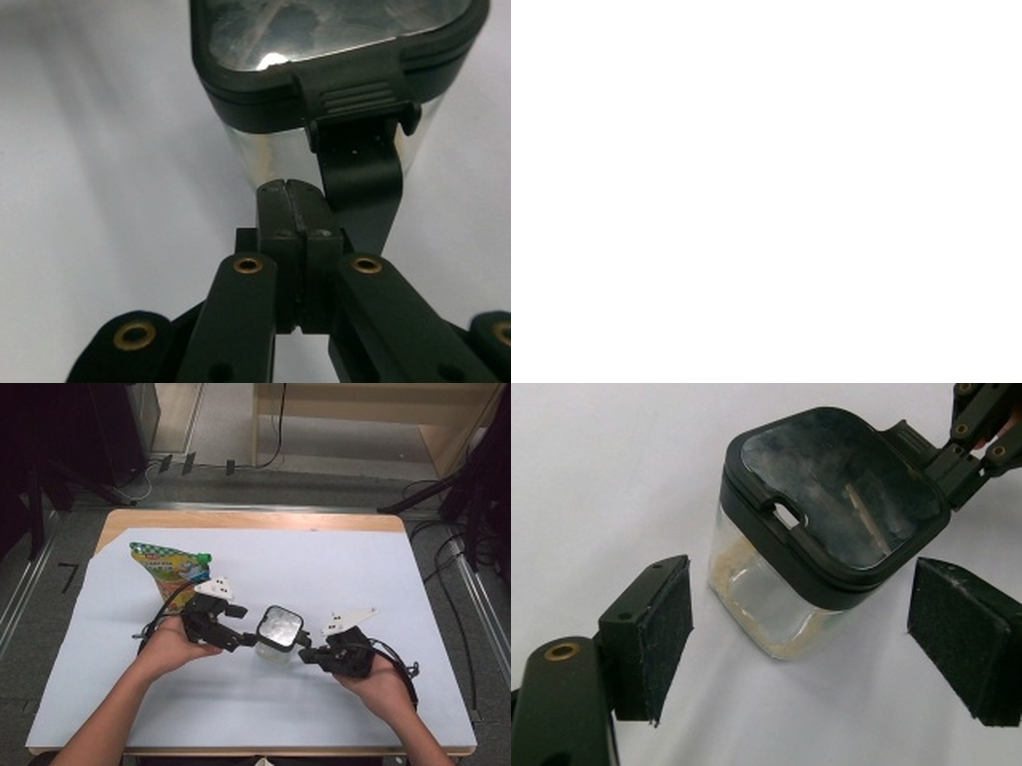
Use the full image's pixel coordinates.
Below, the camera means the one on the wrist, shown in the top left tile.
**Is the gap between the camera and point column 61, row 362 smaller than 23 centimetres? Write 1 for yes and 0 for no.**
1

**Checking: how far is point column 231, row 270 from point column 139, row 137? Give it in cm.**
14.9 centimetres

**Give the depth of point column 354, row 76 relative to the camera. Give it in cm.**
8.6 centimetres

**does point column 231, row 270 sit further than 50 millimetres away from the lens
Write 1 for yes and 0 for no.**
1

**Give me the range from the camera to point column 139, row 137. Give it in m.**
0.198 metres

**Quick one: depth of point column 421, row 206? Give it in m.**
0.152 metres

